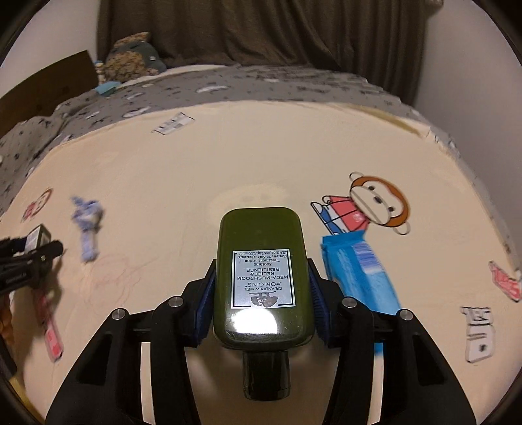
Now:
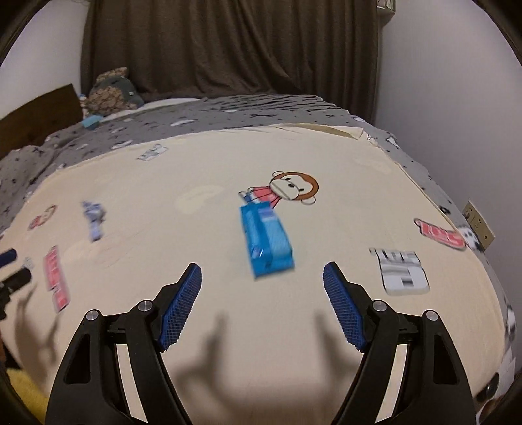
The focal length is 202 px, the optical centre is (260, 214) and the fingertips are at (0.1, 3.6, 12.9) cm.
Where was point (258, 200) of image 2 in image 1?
[342, 222]
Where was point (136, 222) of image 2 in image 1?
[149, 239]
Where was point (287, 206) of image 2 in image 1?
[381, 237]
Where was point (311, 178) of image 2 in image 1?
[396, 190]
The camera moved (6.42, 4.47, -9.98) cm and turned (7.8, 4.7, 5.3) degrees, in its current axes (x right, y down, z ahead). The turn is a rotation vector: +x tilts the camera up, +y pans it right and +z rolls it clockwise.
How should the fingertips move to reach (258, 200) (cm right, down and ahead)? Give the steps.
In image 1: (342, 222)
Lens distortion: small
Corrected for the turn = (342, 222) rotated by (-7.8, -4.7, -5.3) degrees = (326, 242)
Parallax in x = 326 - 258 = 68 px
Pixels from centre = 326 - 260 = 66 px
Depth = (focal length × move right - pixels from centre × move ahead) / parallax = (202 × 6.42 - 66 × (-9.98)) / 68 = (1296.84 - (-658.68)) / 68 = 1955.52 / 68 = 28.8 cm
Right of the camera = (x - centre x) × depth / focal length = (258 - 260) × 28.8 / 202 = -0.3 cm
Down from the camera = (y - centre y) × depth / focal length = (200 - 214) × 28.8 / 202 = -2.0 cm
Offset = (right, down, depth) - fingertips = (-0.3, -2.0, 28.8) - (0.1, 3.6, 12.9) = (-0.4, -5.6, 15.9) cm
Between the fingers? no
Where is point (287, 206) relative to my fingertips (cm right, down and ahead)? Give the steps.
In image 1: (381, 237)
Lens distortion: too large to triangulate
Depth by eye ≈ 26.8 cm
Right of the camera = (x - centre x) × depth / focal length = (287 - 260) × 26.8 / 202 = 3.6 cm
Down from the camera = (y - centre y) × depth / focal length = (206 - 214) × 26.8 / 202 = -1.1 cm
Offset = (right, down, depth) - fingertips = (3.6, -1.1, 26.8) - (0.1, 3.6, 12.9) = (3.5, -4.7, 13.9) cm
Between the fingers? no
